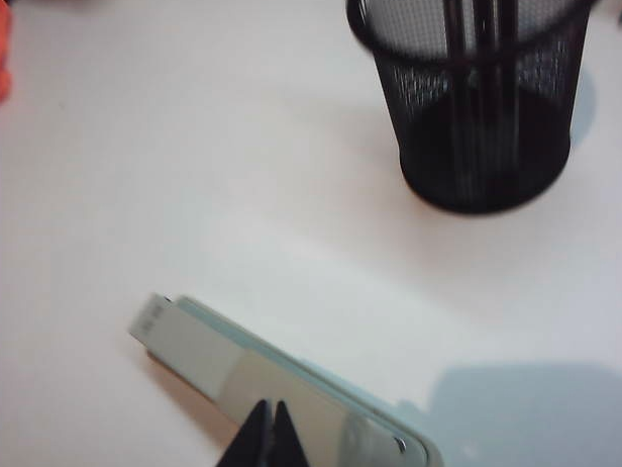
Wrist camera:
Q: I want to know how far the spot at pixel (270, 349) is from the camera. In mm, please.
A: roughly 228 millimeters
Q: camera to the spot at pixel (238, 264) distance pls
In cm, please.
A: roughly 26.0 centimeters
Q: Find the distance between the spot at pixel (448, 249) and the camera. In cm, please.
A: roughly 21.9 centimeters
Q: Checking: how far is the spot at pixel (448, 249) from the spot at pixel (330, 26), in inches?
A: roughly 7.5 inches
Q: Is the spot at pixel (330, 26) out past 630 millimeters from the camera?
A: no
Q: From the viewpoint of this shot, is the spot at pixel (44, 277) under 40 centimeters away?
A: yes
